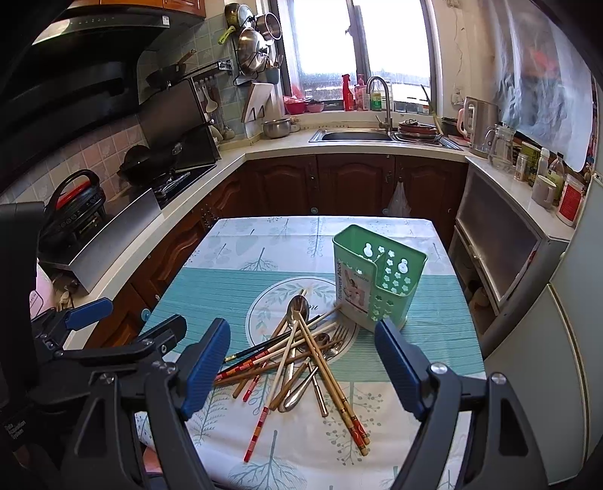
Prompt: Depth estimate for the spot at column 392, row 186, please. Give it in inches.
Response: 40

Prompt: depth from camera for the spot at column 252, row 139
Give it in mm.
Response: 1172

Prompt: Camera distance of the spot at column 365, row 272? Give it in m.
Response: 0.29

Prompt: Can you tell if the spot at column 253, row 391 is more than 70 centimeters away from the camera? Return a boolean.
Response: false

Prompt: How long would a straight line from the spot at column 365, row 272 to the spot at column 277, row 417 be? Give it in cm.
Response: 23

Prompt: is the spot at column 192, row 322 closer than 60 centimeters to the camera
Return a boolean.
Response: true

